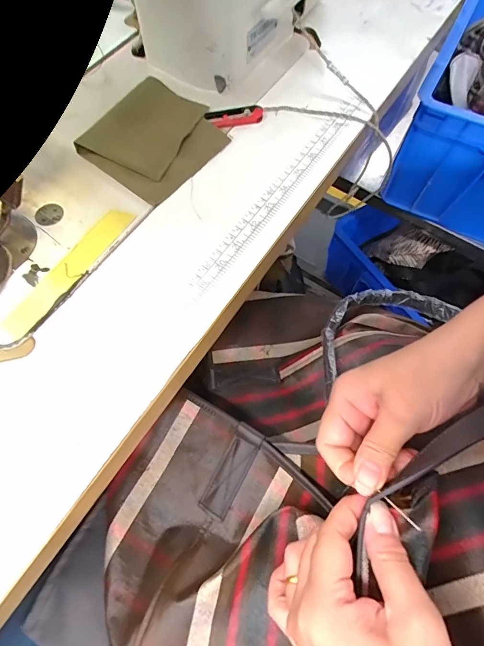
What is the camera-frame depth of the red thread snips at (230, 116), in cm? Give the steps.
Opposite edges: (204, 118), (263, 110)
Real size across the line of sight ≈ 6.1 cm
Size in pixels = sqrt((263 - 204)^2 + (118 - 110)^2) = 60 px
Focal length ≈ 380 px
Distance = focal length * real size / size in pixels = 380 * 6.1 / 60 = 38.6 cm
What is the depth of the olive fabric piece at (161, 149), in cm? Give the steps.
Opposite edges: (113, 179), (200, 104)
Real size across the line of sight ≈ 11.3 cm
Size in pixels = sqrt((200 - 113)^2 + (179 - 104)^2) = 115 px
Distance = focal length * real size / size in pixels = 380 * 11.3 / 115 = 37.3 cm
